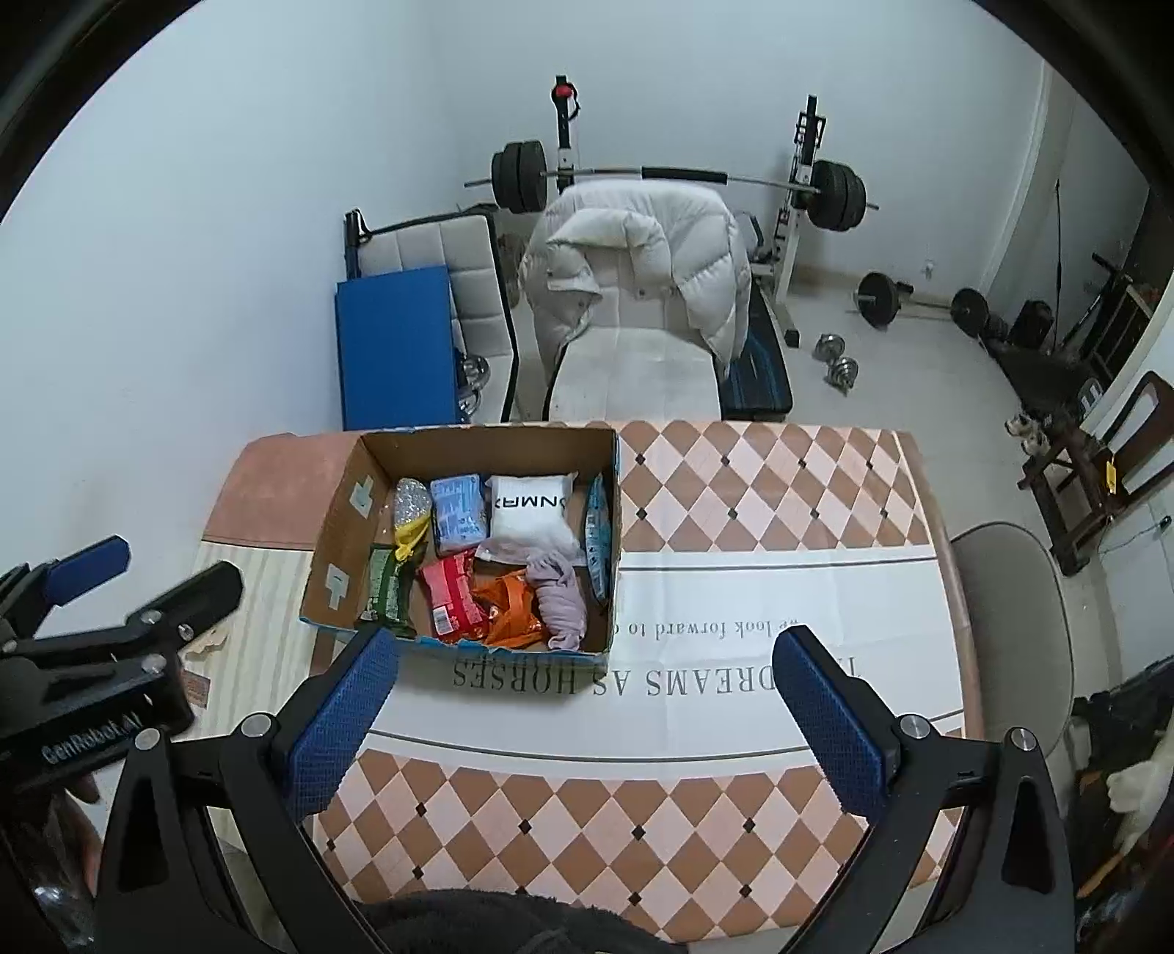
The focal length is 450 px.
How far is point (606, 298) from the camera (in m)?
1.129
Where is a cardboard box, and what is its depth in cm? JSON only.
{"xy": [356, 521], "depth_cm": 51.9}
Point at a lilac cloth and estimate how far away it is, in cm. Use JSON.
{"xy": [552, 577], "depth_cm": 46.4}
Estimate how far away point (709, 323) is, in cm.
107.8
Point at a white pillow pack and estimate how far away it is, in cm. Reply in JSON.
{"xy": [527, 525], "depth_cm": 49.5}
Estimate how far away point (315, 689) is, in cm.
8.0
